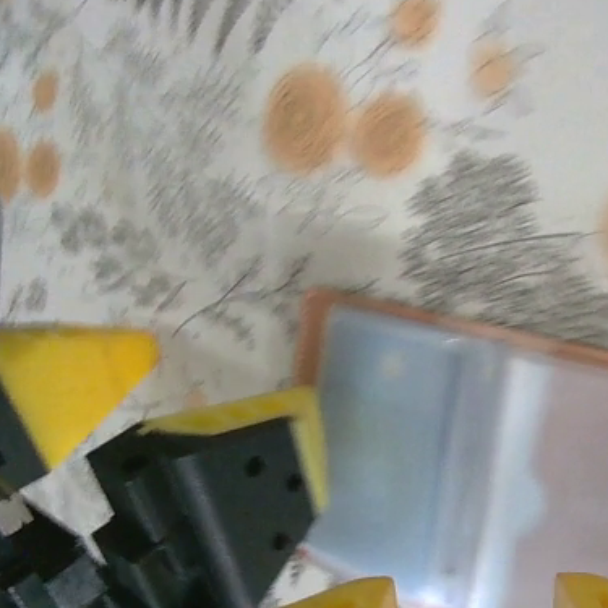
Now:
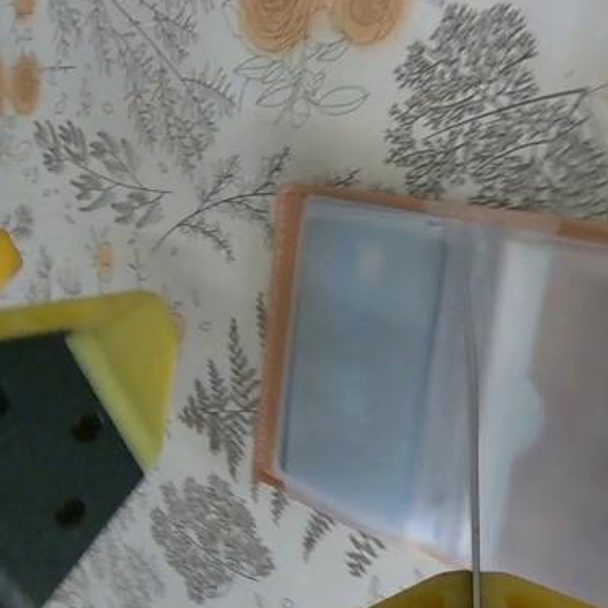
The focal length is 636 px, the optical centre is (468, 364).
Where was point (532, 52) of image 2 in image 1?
[534, 198]
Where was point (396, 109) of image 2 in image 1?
[411, 232]
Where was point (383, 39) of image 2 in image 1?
[399, 171]
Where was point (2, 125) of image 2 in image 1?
[17, 202]
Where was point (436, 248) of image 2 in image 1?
[450, 358]
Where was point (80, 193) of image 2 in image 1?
[99, 273]
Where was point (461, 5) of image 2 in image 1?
[471, 151]
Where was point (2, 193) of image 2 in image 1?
[14, 265]
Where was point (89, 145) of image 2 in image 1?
[111, 229]
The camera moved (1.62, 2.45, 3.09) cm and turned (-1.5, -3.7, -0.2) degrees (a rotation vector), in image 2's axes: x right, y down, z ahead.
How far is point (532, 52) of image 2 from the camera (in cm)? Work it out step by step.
In image 1: (534, 198)
Lens distortion: small
Corrected for the turn = (534, 198) rotated by (1.5, 3.7, 0.2) degrees = (577, 179)
Parallax in y = 179 − 52 = 127 px
Pixels from centre = 179 − 364 = -185 px
Depth = (focal length × move down − pixels from centre × move ahead) / parallax = (636 × 2.45 − (-185) × 3.09) / 127 = (1558.2 − (-571.65)) / 127 = 2129.85 / 127 = 16.8 cm
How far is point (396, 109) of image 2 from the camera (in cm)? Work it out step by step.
In image 1: (411, 232)
Lens distortion: small
Corrected for the turn = (411, 232) rotated by (1.5, 3.7, 0.2) degrees = (453, 215)
Parallax in y = 215 − 109 = 106 px
Pixels from centre = 215 − 364 = -149 px
Depth = (focal length × move down − pixels from centre × move ahead) / parallax = (636 × 2.45 − (-149) × 3.09) / 106 = (1558.2 − (-460.41)) / 106 = 2018.61 / 106 = 19.0 cm
